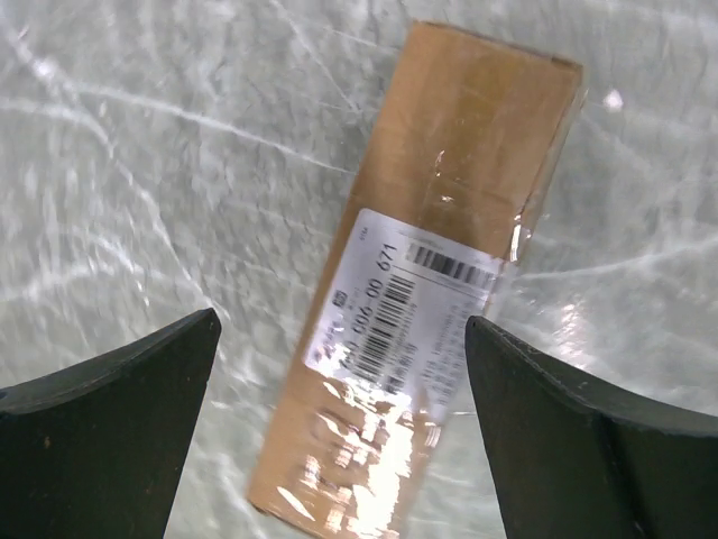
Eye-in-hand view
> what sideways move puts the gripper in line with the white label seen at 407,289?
Roughly 2.7 cm right for the white label seen at 407,289.
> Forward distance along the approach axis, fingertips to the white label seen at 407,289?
3.3 cm in the pointing direction.
